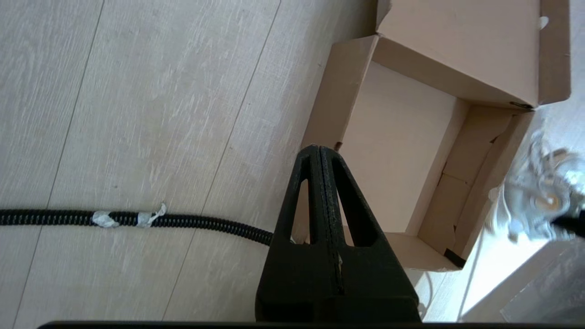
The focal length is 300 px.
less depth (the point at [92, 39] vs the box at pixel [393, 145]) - The point at [92, 39].
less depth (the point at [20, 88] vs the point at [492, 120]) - The point at [20, 88].
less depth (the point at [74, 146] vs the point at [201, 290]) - The point at [74, 146].
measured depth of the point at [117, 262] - 459 millimeters.
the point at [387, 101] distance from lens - 518 millimeters.
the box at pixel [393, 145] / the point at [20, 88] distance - 560 millimeters.
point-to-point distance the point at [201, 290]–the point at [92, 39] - 415 millimeters.
